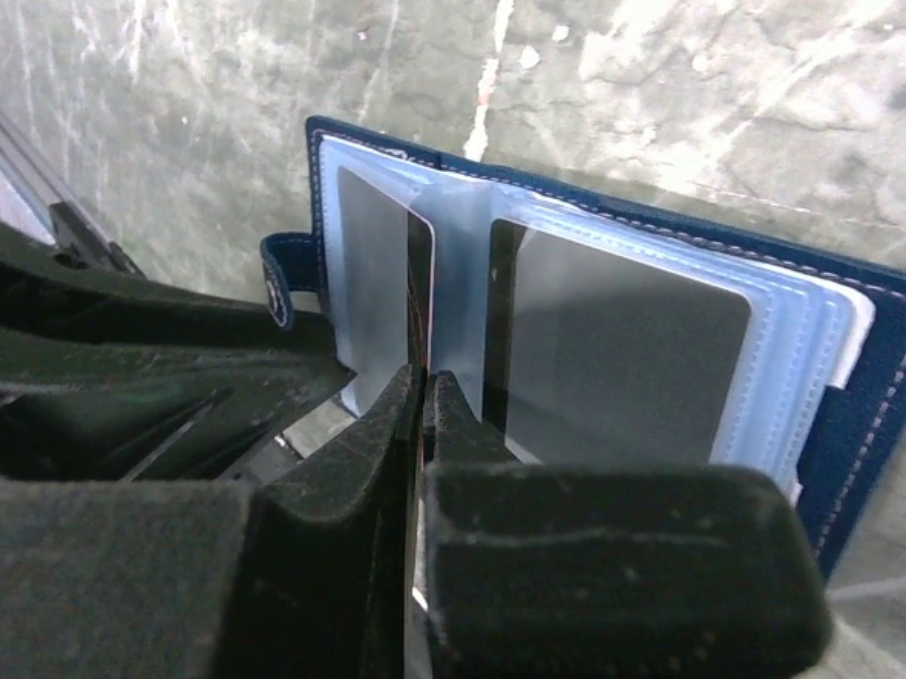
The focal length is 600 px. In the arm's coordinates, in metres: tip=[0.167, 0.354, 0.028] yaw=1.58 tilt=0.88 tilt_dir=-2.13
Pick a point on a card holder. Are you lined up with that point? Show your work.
Card holder: at (840, 432)
Spot straight below the gripper: (455, 366)
Offset right in the image ~ 0.081 m
Offset up in the image ~ 0.018 m, ignoring height (the point only appears below the landing spot because of the viewpoint)
Image right, in the arm's axes = (cos(yaw), sin(yaw)) = (cos(1.58), sin(1.58)) = (-0.009, 1.000)
Image up, in the arm's axes = (-sin(yaw), cos(yaw)) = (-1.000, -0.009)
Move = offset right * image right + offset up * image up = 0.081 * (-0.009, 1.000) + 0.018 * (-1.000, -0.009) = (-0.019, 0.081) m
New position = tip + move = (0.167, 0.354) + (-0.019, 0.081) = (0.148, 0.435) m
Distance to move = sqrt((-0.019)**2 + 0.081**2) = 0.083 m
Lined up (within 0.02 m)? 0.083 >= 0.02, so no
